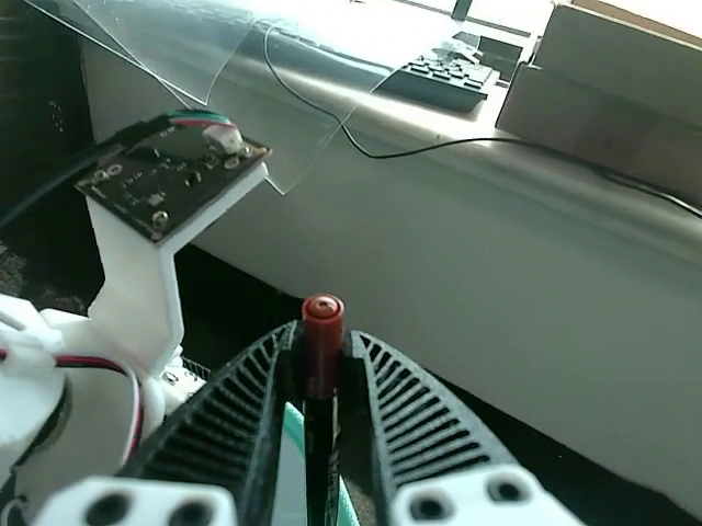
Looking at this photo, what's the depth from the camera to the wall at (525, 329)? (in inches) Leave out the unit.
21.3
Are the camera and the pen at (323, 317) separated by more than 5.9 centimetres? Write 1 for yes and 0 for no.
1
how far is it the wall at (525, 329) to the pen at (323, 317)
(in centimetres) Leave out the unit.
46.0
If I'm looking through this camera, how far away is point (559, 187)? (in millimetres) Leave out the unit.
451
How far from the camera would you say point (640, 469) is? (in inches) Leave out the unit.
21.7
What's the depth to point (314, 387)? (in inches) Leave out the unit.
5.1
